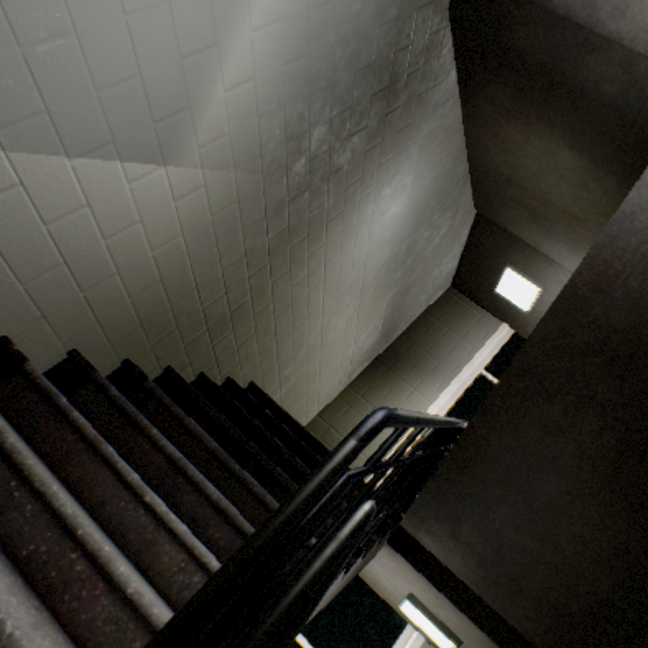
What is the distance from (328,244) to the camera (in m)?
3.71

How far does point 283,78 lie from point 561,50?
5.01 ft

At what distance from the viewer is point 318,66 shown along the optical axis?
2519 mm

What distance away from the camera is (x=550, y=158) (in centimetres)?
362

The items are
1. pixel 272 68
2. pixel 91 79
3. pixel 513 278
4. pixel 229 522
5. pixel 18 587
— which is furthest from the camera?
pixel 513 278

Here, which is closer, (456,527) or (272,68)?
(272,68)

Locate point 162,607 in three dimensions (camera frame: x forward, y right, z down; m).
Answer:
(1.47, -0.40, 0.73)

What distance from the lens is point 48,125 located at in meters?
1.81

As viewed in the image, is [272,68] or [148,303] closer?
[272,68]

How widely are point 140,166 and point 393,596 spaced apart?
4.06 metres

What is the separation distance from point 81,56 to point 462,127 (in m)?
3.21

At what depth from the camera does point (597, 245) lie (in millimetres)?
2437

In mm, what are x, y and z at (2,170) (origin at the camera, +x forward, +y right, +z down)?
(1803, -997, -492)

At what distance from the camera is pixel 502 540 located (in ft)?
10.3

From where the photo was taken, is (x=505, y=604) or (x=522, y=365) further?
(x=505, y=604)

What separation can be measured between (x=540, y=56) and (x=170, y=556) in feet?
9.74

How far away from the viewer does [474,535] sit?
326 centimetres

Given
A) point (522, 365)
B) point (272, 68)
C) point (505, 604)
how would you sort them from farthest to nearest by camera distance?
point (505, 604) → point (522, 365) → point (272, 68)

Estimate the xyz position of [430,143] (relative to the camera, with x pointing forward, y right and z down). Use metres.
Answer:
(3.92, 0.83, -1.39)

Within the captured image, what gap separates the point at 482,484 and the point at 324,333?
2.02 m

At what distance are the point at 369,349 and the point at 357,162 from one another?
300 cm

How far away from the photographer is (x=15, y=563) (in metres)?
1.52

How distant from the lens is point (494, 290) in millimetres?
6477
